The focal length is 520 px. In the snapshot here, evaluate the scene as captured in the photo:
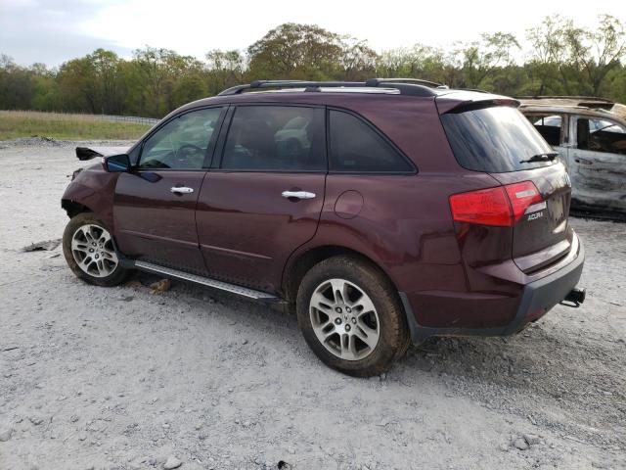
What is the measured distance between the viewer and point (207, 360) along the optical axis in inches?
143

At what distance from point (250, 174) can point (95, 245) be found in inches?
84.3

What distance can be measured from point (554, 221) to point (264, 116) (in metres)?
2.09

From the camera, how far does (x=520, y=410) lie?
3.01 metres

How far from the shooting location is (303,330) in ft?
11.6

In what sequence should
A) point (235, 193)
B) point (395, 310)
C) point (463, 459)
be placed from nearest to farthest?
point (463, 459), point (395, 310), point (235, 193)

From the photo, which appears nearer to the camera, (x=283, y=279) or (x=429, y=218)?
(x=429, y=218)

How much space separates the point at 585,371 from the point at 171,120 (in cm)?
363

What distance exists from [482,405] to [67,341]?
2986 mm

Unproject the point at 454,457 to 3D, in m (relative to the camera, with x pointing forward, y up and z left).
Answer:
(2.63, -1.13, -0.72)

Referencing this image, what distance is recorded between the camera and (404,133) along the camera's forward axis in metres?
3.10

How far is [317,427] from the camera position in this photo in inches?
114

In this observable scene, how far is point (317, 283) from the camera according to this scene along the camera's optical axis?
3.36 metres

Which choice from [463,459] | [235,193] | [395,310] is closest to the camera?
[463,459]

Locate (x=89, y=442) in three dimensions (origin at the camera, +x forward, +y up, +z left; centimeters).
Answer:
(276, -110, 119)

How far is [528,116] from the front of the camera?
819cm

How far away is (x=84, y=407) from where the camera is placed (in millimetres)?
3057

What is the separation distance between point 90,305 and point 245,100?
229 centimetres

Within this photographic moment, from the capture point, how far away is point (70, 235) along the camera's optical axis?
504 centimetres

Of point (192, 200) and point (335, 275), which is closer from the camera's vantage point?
point (335, 275)

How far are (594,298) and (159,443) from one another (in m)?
3.97

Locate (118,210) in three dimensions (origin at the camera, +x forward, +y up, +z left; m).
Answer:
(4.62, 0.22, 1.73)

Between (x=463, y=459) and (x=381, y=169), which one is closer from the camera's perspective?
(x=463, y=459)
